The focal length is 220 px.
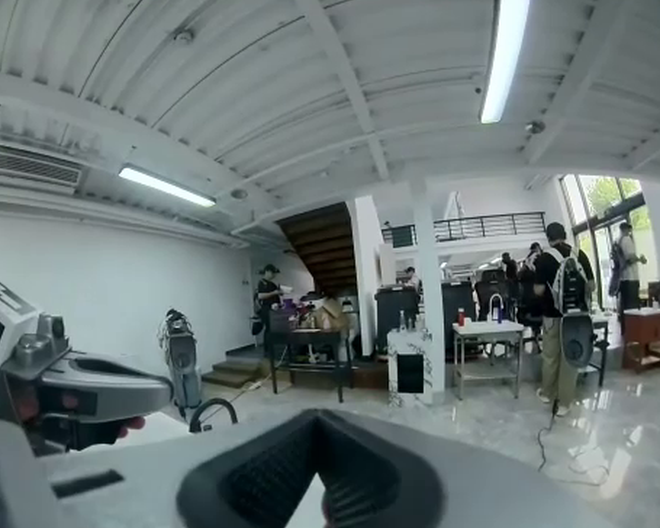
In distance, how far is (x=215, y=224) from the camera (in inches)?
153.87

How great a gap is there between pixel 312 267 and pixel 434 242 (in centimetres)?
273.2

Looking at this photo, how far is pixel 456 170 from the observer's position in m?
2.634

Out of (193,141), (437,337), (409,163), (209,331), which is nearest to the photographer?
(193,141)

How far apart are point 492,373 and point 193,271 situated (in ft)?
15.552

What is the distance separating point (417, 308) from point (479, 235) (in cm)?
688.3

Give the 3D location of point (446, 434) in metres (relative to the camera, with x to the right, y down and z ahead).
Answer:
(1.029, 1.423, 1.406)

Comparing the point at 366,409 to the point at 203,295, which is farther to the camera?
the point at 203,295

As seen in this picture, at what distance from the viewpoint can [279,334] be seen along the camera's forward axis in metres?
2.723

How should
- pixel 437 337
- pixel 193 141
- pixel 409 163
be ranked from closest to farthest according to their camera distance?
pixel 193 141 < pixel 437 337 < pixel 409 163

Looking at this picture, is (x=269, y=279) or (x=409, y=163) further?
(x=269, y=279)

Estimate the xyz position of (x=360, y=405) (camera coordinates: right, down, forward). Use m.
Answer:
(0.361, 1.605, 2.166)

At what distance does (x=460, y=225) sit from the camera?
309.84 inches

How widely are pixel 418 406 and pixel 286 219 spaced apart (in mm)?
3534

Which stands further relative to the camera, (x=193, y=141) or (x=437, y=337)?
(x=437, y=337)

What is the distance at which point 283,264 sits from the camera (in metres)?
5.537

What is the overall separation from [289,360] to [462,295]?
8.628 feet

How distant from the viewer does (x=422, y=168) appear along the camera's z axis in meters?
2.787

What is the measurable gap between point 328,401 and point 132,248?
3.549m

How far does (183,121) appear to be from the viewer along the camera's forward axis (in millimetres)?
1658

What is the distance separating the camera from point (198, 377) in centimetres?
233.0

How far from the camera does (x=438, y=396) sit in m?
2.139

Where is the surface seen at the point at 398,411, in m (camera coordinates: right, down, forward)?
(0.745, 1.539, 1.944)
